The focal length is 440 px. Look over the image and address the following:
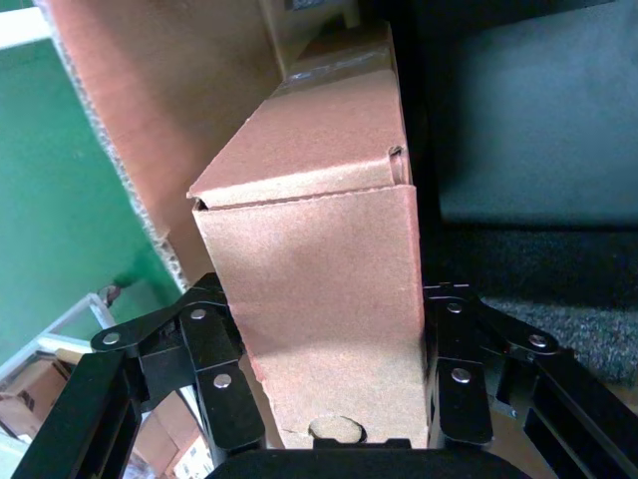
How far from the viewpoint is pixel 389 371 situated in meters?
0.129

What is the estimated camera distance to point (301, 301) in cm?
12.0

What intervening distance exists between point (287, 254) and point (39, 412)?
181.7 centimetres

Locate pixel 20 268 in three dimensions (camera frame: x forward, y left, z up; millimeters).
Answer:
(2223, 1583, -156)

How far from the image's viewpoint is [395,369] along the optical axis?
12.8 centimetres

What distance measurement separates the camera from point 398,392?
0.132 m

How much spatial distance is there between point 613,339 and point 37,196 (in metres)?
2.040

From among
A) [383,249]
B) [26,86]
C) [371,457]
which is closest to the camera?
[371,457]

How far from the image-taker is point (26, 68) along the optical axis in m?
1.379

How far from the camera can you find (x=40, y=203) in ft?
5.896

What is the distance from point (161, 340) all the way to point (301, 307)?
40 millimetres

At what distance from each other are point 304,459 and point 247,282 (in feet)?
0.185

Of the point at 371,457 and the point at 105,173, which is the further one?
the point at 105,173

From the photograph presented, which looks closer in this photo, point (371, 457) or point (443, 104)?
point (371, 457)

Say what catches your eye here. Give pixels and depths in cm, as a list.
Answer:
- small cardboard box (318, 288): 11.7 cm

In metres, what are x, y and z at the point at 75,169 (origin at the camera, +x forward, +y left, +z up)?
(1.587, 0.913, 0.263)

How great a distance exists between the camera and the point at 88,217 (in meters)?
1.733

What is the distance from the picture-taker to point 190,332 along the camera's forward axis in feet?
0.384
